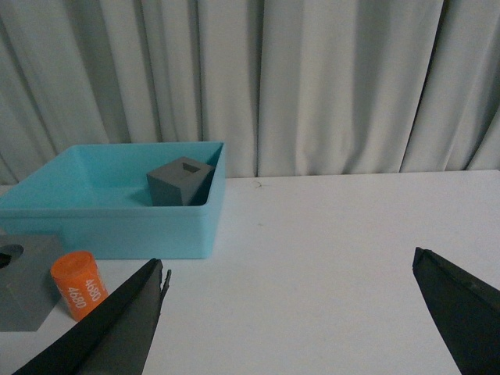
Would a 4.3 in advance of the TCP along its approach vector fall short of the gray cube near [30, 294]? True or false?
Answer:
true
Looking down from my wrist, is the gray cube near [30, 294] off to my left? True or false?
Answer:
true
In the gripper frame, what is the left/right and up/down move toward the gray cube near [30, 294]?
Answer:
left 10.8 in / down 8.9 in
